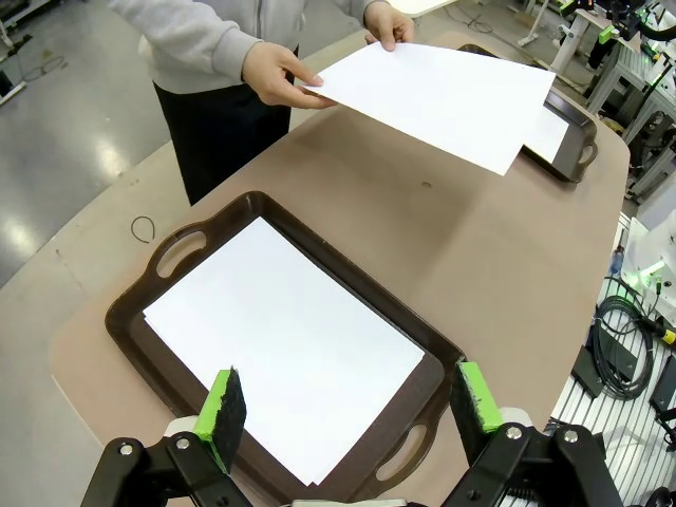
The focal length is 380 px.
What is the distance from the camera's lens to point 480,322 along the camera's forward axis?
0.504m

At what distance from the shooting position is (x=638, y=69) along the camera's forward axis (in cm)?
152.9

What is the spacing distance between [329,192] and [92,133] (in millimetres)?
1813

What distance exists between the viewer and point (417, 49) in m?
0.496

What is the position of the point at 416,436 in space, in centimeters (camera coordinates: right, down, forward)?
(9.7, 21.5, 41.8)

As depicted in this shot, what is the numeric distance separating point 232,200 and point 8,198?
6.002 ft

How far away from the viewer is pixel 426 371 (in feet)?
1.509

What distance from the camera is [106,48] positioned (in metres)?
2.101

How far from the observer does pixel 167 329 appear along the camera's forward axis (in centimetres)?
44.8

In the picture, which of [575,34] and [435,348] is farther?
[575,34]

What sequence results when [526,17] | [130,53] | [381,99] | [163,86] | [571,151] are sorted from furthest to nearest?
[526,17], [130,53], [571,151], [163,86], [381,99]

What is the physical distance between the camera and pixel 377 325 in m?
0.482

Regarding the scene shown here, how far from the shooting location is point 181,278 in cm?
48.2

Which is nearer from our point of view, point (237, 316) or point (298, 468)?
point (298, 468)

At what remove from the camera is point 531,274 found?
551 mm

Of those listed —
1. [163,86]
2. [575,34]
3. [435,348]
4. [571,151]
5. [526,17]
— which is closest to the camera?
[435,348]

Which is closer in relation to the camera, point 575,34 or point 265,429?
point 265,429

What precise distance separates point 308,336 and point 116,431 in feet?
0.913

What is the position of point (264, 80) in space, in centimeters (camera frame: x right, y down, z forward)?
(-9.0, -22.3, 44.0)

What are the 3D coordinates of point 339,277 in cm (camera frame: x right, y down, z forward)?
(0.5, 2.6, 50.5)

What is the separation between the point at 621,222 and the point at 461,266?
66.5 cm

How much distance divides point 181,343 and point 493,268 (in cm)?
45.4

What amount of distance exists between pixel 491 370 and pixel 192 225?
44.9 centimetres
